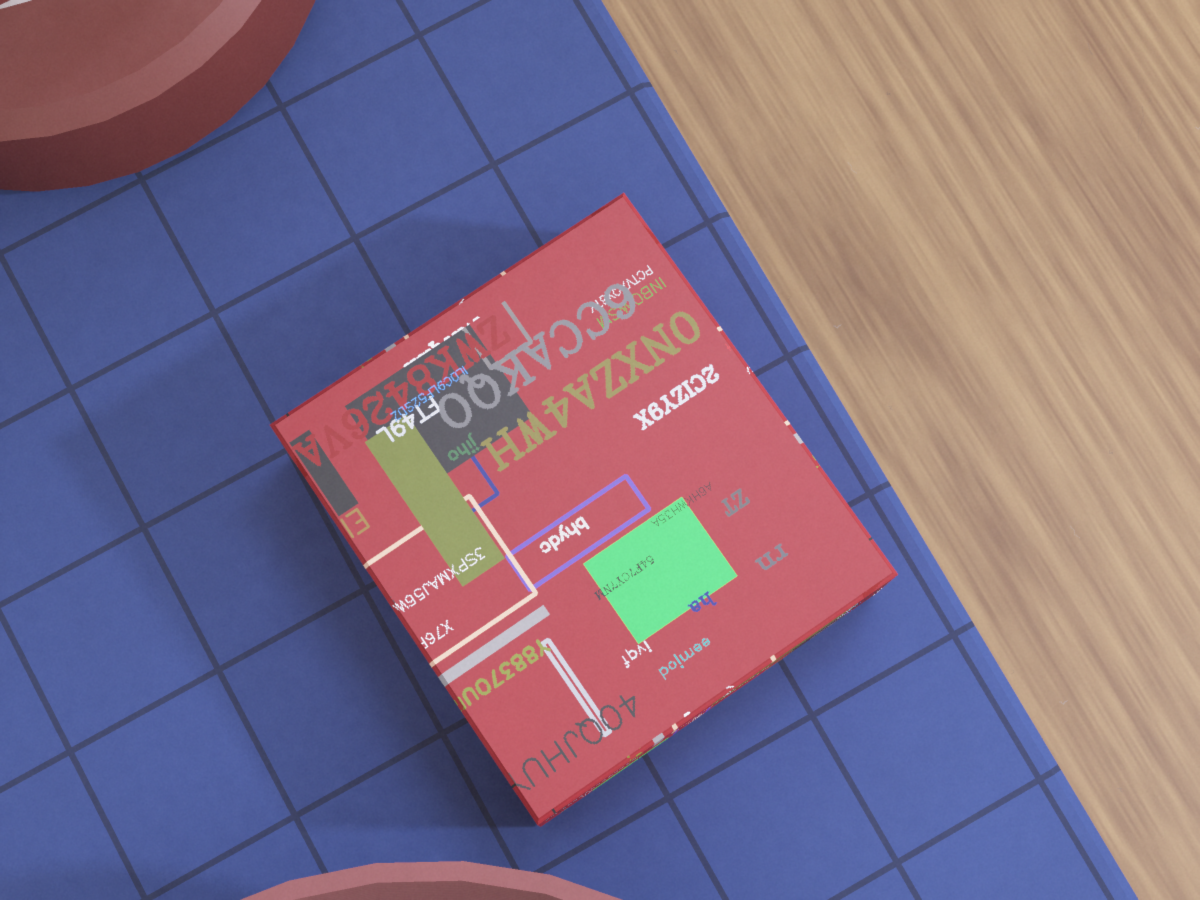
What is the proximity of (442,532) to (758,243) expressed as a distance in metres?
0.763

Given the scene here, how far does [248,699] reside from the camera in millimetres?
363

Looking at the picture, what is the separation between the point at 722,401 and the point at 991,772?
0.083m

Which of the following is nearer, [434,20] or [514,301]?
[514,301]

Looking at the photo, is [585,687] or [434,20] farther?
[434,20]

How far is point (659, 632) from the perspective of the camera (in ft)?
1.107

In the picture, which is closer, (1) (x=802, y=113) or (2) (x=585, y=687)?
(2) (x=585, y=687)

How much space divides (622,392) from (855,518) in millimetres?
45

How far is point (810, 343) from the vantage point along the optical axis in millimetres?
1074

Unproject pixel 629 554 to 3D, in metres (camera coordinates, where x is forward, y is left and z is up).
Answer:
(0.340, -0.005, -0.017)

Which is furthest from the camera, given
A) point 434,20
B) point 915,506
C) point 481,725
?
point 915,506

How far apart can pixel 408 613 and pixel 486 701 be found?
2.0 cm

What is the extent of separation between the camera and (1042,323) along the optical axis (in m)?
1.077

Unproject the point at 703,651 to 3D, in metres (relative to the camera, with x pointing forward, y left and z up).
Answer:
(0.337, -0.017, -0.033)

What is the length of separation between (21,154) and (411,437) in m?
0.087

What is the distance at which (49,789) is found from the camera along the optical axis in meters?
0.359

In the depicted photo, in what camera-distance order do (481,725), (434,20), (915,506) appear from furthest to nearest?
(915,506), (434,20), (481,725)

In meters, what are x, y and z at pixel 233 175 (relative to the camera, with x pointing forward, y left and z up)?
(0.381, 0.069, 0.051)

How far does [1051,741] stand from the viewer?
103.5cm

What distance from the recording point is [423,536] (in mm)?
340

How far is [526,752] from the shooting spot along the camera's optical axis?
0.333 m

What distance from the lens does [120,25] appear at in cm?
35.0
